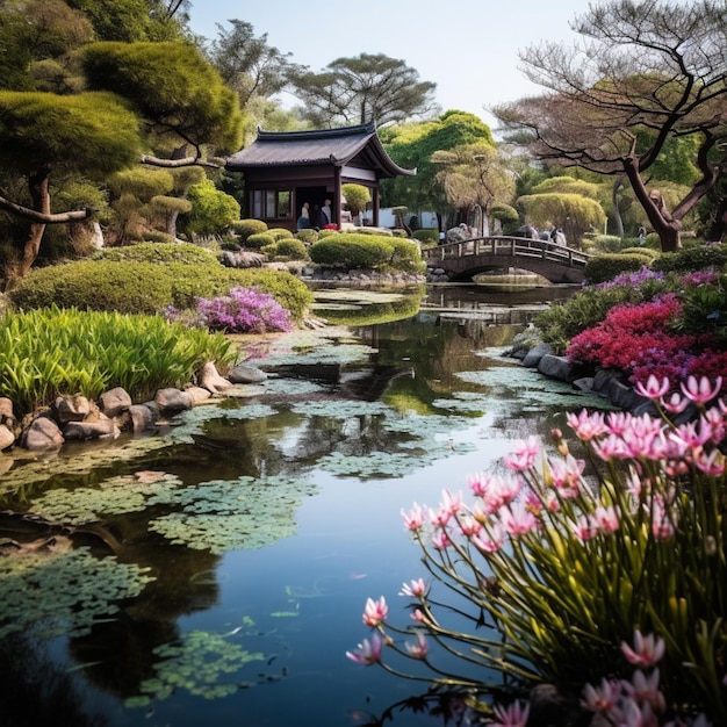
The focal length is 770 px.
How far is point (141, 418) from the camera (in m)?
6.035
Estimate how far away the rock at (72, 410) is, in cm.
566.8
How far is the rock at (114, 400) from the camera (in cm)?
602.0
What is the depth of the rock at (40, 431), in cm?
544.9
